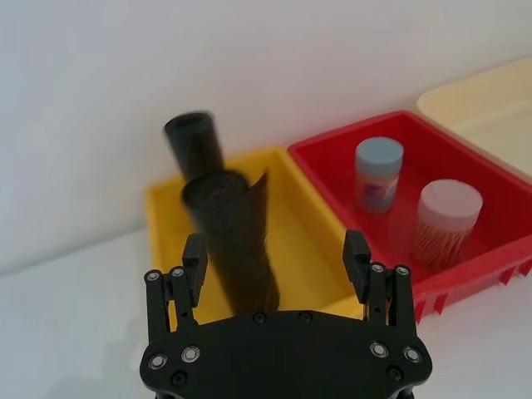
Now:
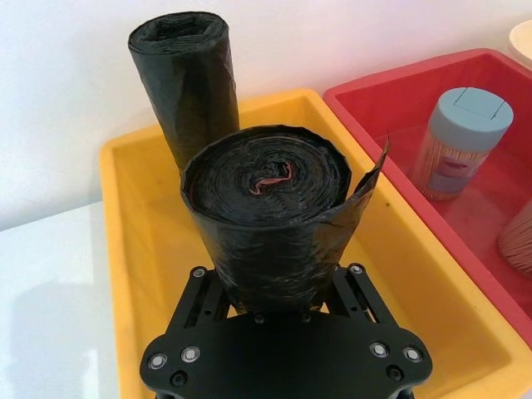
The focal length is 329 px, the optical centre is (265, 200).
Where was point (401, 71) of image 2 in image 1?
[340, 130]
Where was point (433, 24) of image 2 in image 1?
[365, 97]
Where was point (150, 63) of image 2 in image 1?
[173, 140]
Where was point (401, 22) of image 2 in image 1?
[339, 98]
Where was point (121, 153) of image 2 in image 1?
[157, 193]
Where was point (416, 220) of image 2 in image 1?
[334, 219]
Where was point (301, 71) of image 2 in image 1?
[273, 134]
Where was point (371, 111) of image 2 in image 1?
[324, 157]
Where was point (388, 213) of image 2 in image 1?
[320, 217]
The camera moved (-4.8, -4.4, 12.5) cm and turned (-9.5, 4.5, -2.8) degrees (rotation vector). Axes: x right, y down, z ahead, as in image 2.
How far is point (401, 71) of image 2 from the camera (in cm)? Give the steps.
Match in image 1: (340, 130)
Lens distortion: small
Corrected for the turn = (340, 130) rotated by (9.5, -4.5, 2.8) degrees = (321, 75)
Parallax in x = 321 - 401 = -80 px
Pixels from centre = 321 - 265 = 56 px
Depth = (focal length * move right - pixels from centre * move ahead) / parallax = (329 * (-4.8) - 56 * 12.5) / (-80) = (-1579.2 - 700) / (-80) = -2279.2 / (-80) = 28.5 cm
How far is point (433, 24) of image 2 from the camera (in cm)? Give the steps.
Match in image 1: (365, 97)
Lens distortion: small
Corrected for the turn = (365, 97) rotated by (9.5, -4.5, 2.8) degrees = (350, 41)
Parallax in x = 350 - 433 = -83 px
Pixels from centre = 350 - 265 = 85 px
Depth = (focal length * move right - pixels from centre * move ahead) / parallax = (329 * (-4.8) - 85 * 12.5) / (-83) = (-1579.2 - 1062.5) / (-83) = -2641.7 / (-83) = 31.8 cm
